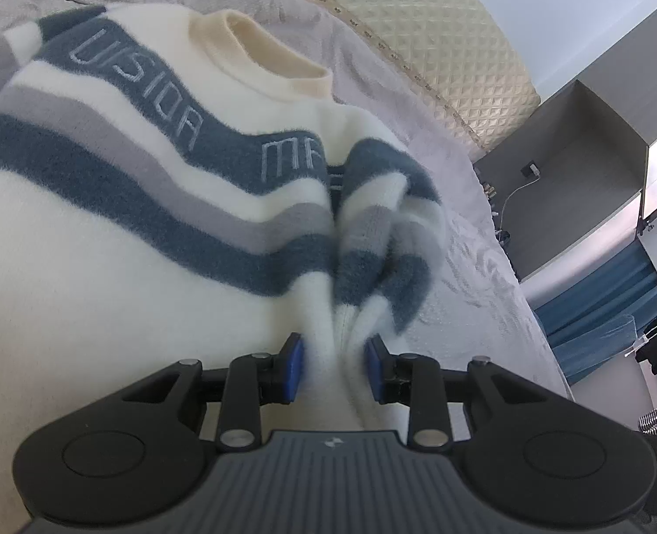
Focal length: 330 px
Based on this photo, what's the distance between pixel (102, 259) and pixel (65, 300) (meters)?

roughly 0.027 meters

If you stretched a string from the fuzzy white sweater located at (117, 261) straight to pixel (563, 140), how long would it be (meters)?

roughly 1.712 meters

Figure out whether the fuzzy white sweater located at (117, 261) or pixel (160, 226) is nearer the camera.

the fuzzy white sweater located at (117, 261)

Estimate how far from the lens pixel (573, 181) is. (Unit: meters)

roughly 1.181 meters

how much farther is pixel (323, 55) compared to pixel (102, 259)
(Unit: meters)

roughly 0.370 meters

